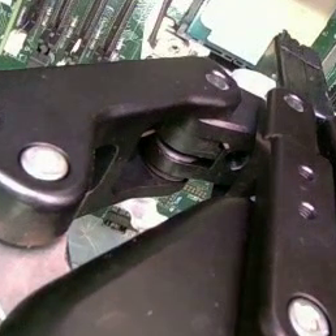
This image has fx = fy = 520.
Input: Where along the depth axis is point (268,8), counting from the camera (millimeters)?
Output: Approximately 184 millimeters.
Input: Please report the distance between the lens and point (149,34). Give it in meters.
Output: Close to 0.203 meters.
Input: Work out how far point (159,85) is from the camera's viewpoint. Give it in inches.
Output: I'd estimate 4.0 inches.
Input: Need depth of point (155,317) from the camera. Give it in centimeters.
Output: Depth: 6.4 centimeters.
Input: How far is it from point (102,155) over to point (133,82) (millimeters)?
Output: Roughly 15 millimeters.
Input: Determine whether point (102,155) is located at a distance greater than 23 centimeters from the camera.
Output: nope
